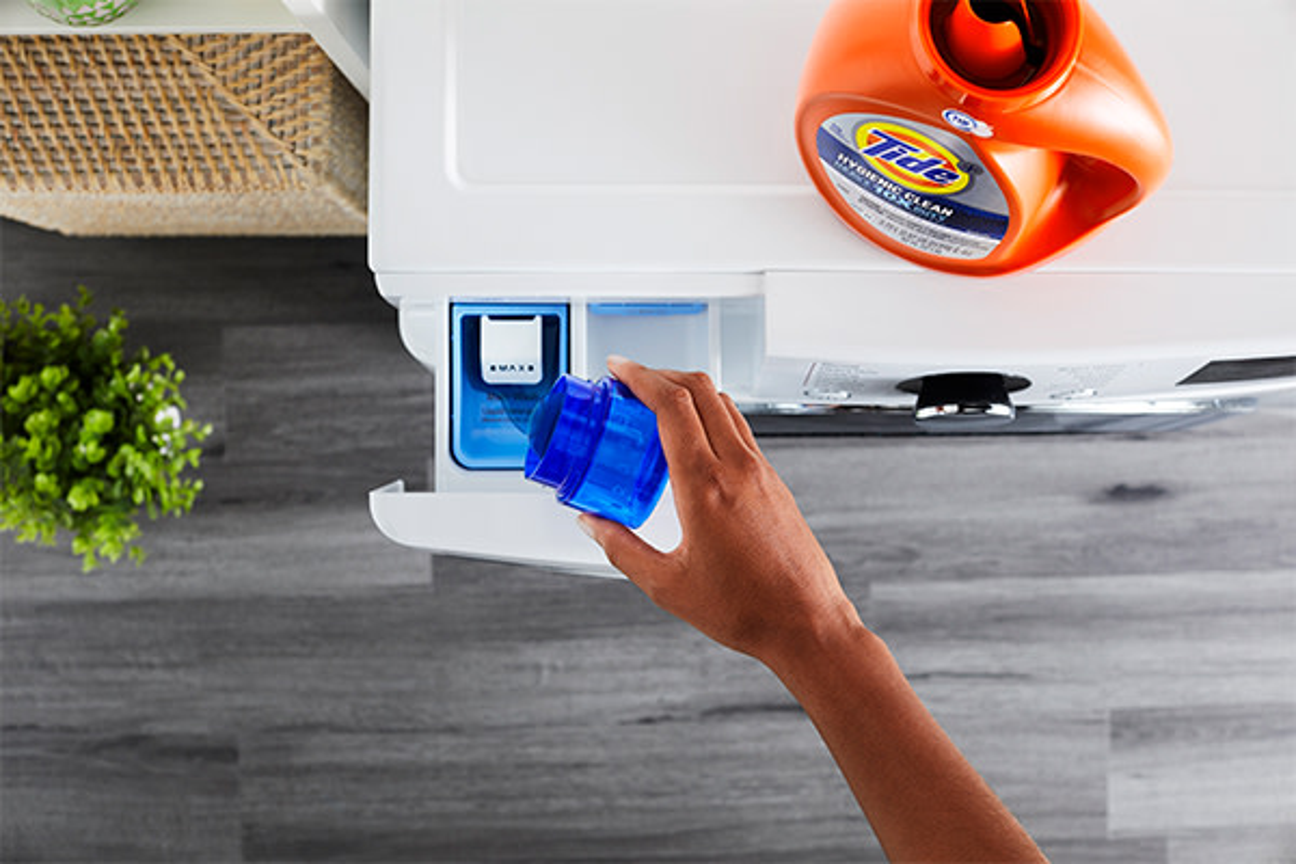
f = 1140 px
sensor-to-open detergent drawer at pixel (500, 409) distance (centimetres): 64
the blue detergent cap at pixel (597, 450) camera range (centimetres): 55
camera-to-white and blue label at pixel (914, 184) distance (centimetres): 52
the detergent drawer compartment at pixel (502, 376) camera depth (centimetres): 64
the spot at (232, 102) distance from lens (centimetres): 73
